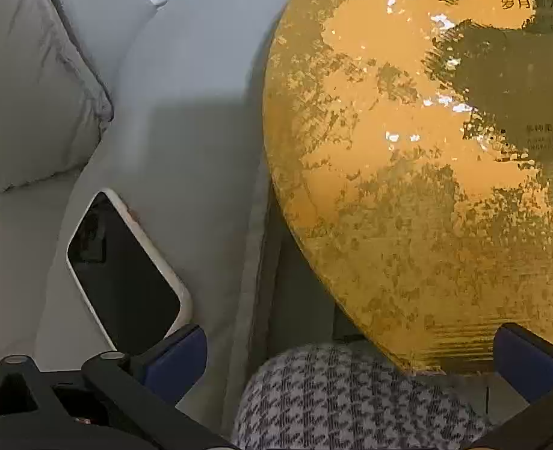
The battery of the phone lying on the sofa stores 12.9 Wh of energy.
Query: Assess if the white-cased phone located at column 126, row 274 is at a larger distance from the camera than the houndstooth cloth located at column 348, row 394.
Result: yes
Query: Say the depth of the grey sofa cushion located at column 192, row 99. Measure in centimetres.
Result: 37.0 centimeters
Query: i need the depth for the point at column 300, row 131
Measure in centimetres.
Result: 19.6 centimeters
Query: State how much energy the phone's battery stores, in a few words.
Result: 12.9 Wh
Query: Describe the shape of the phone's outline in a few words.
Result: Rectangle with rounded corners
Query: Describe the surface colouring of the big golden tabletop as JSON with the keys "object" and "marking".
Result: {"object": "tabletop", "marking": "mottled dark patches"}
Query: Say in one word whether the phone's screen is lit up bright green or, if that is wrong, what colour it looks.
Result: Black
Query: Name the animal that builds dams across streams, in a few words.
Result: The beaver
